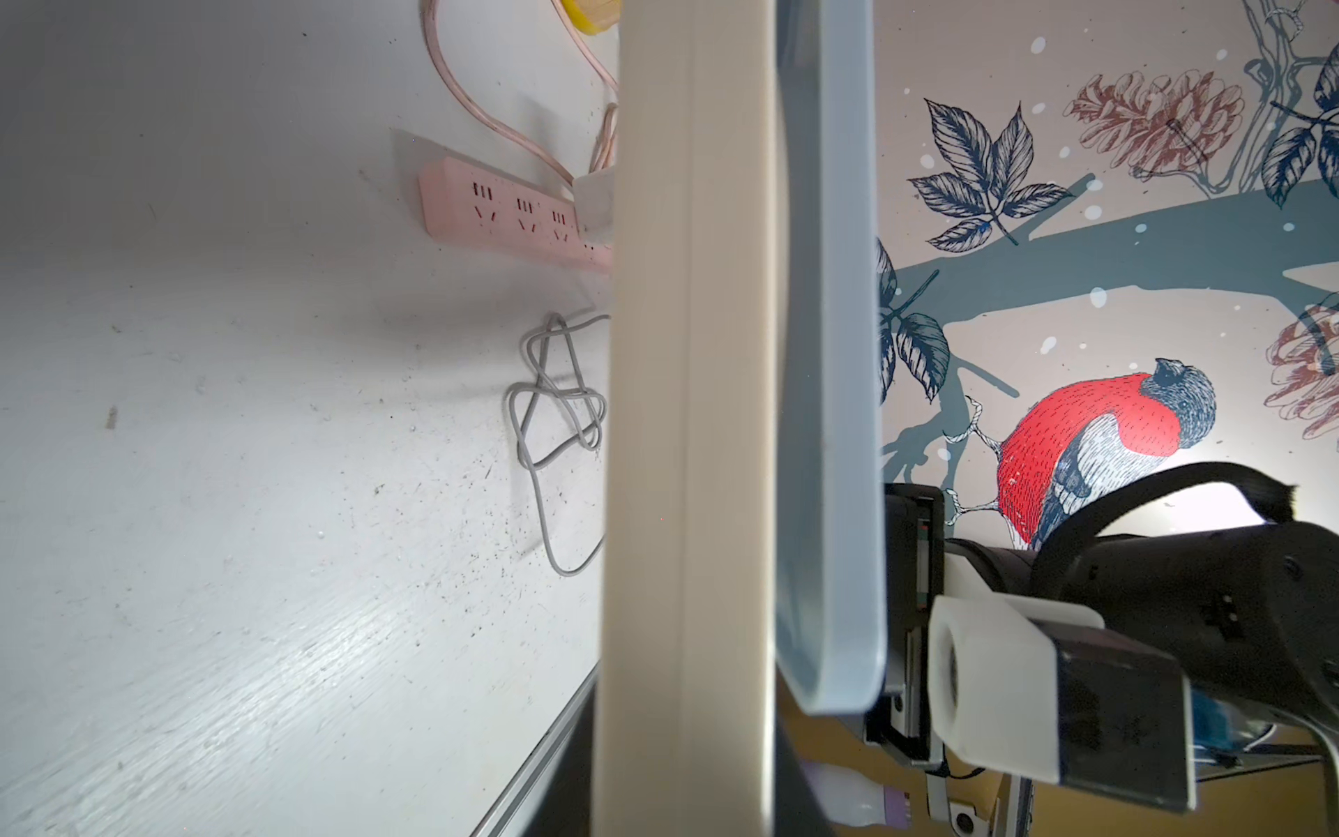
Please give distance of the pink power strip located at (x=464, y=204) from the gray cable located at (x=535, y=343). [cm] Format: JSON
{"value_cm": 12.0}
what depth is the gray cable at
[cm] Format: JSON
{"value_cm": 40.1}
